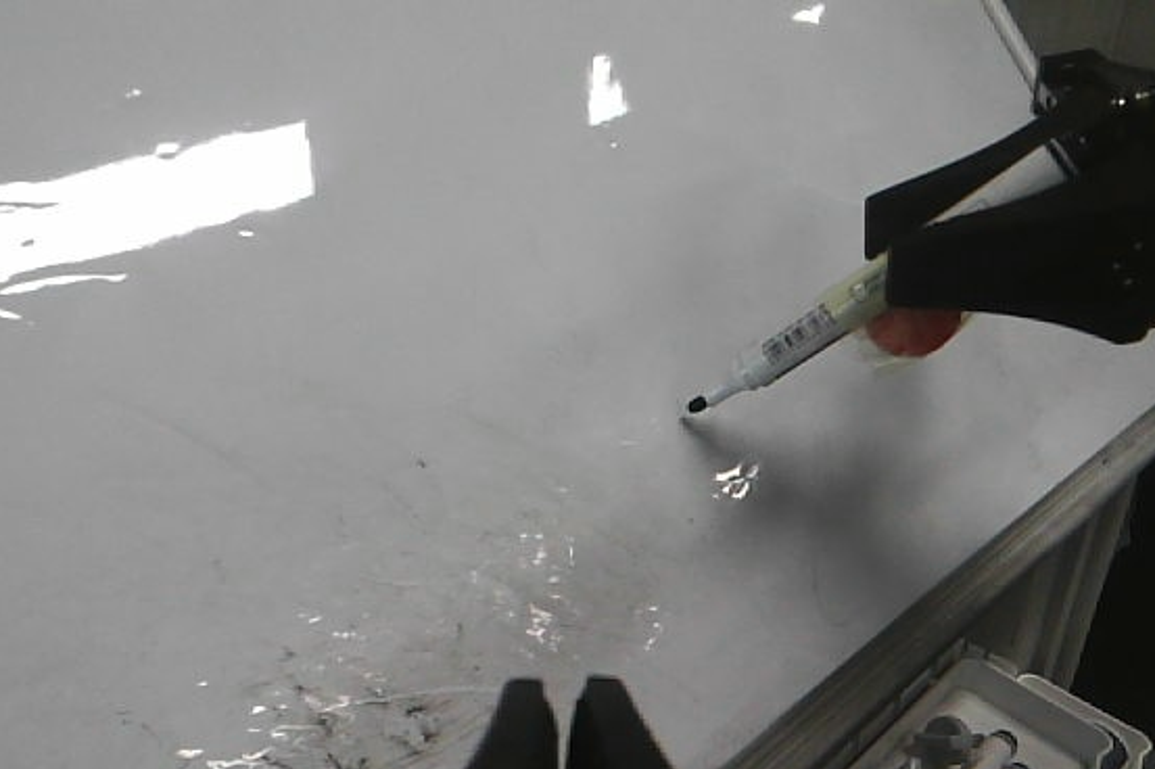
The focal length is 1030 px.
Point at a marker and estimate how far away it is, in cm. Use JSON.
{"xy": [855, 301], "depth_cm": 31.6}
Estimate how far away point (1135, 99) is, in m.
0.287
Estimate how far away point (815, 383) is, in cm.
39.2
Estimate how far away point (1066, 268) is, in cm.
28.6
